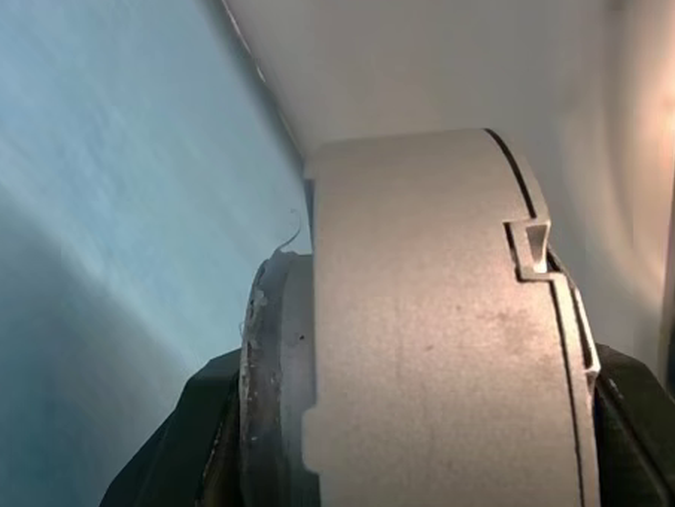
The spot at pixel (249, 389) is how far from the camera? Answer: 3 inches
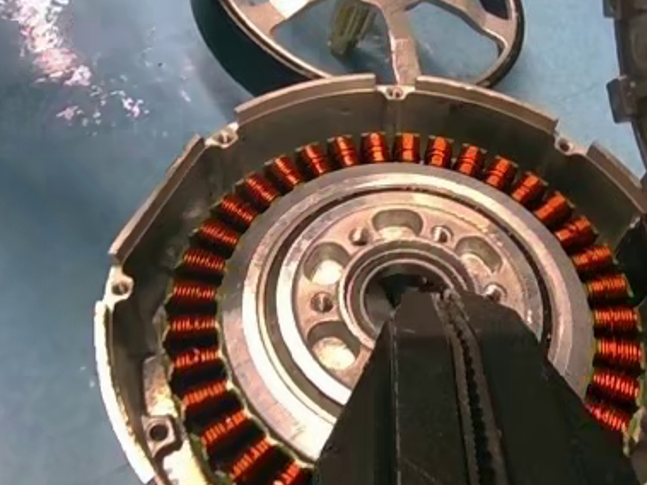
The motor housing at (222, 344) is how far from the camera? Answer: 4 inches
